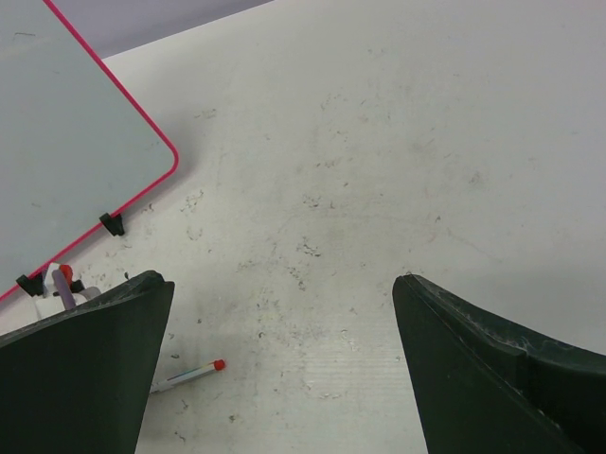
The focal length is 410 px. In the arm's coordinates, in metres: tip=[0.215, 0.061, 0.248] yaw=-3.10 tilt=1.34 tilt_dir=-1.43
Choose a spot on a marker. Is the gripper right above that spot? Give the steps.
Marker: pixel (215, 366)
Where the gripper would land: (393, 361)
Error right in the image: about -0.177 m
Error up in the image: about 0.003 m
Image right, in the arm's axes = (cos(yaw), sin(yaw)) = (cos(-3.10), sin(-3.10)) = (-0.999, -0.042)
Image up, in the arm's axes = (-sin(yaw), cos(yaw)) = (0.042, -0.999)
Move = error right * image right + error up * image up = -0.177 * (-0.999, -0.042) + 0.003 * (0.042, -0.999) = (0.177, 0.004) m
Goal = tip + move = (0.215, 0.061) + (0.177, 0.004) = (0.392, 0.065) m
Distance to move = sqrt(0.177^2 + 0.004^2) = 0.177 m
Lined up (within 0.02 m)? 0.177 >= 0.02, so no
